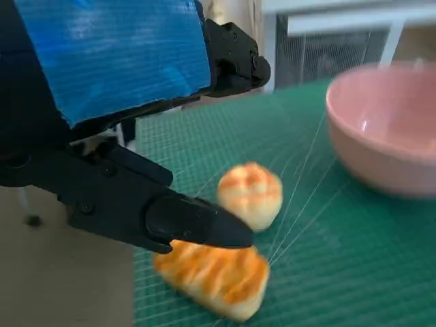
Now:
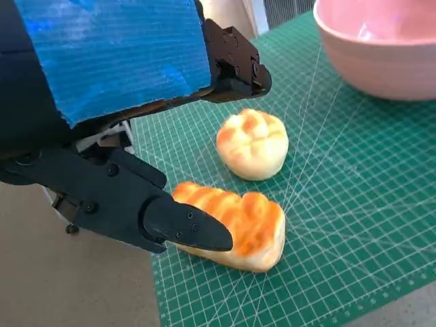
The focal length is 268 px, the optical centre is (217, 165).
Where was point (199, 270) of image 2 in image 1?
[180, 305]
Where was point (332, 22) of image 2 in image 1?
[338, 106]
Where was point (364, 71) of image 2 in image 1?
[359, 157]
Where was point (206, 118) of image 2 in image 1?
[210, 158]
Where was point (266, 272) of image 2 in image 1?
[242, 320]
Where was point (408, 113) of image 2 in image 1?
[387, 199]
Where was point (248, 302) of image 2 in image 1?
out of view
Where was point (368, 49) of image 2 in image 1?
[366, 141]
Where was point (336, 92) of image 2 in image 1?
[330, 164]
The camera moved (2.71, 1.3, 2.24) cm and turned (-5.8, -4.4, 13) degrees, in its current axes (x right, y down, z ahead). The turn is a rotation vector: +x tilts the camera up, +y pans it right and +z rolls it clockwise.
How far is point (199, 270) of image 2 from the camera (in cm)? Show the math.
Match in image 1: (180, 305)
Lens distortion: small
Without the rotation = (180, 305) rotated by (5.8, 4.4, -13) degrees = (230, 274)
Shift in x = 230 - 199 = 31 px
Pixels from centre = 230 - 217 = 13 px
Depth = (focal length * move right - pixels from centre * move ahead) / shift = (268 * 2.71 - 13 * 2.24) / 31 = (726.28 - 29.12) / 31 = 697.16 / 31 = 22.5 cm
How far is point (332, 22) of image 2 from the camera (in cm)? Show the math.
Match in image 1: (338, 106)
Lens distortion: small
Without the rotation = (338, 106) rotated by (5.8, 4.4, -13) degrees = (347, 44)
Shift in y = 44 - 22 = 22 px
Pixels from centre = 44 - 165 = -121 px
Depth = (focal length * move down - pixels from centre * move ahead) / shift = (268 * 1.3 - (-121) * 2.24) / 22 = (348.4 - (-271.04)) / 22 = 619.44 / 22 = 28.2 cm
